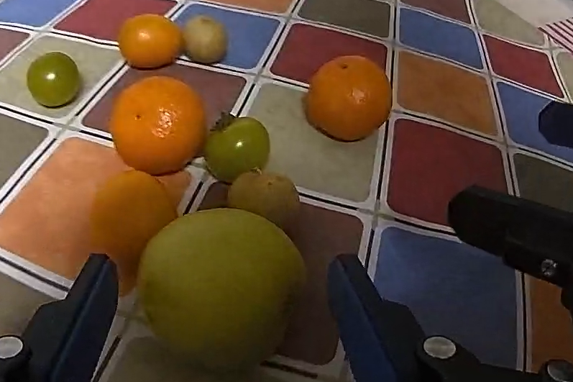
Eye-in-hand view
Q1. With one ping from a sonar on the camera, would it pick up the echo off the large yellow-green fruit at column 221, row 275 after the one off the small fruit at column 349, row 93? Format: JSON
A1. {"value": "no"}

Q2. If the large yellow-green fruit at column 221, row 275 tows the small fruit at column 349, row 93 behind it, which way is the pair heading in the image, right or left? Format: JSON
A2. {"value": "left"}

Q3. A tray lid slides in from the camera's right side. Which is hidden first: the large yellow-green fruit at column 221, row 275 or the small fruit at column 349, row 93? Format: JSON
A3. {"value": "the small fruit"}

